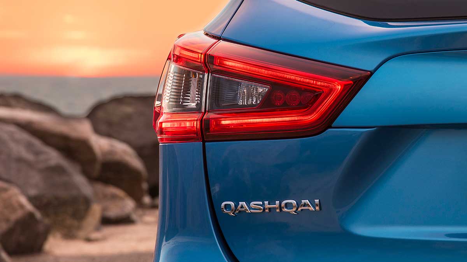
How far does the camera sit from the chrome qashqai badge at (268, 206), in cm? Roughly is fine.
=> around 169 cm
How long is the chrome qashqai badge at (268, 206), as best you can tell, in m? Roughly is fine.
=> around 0.20 m
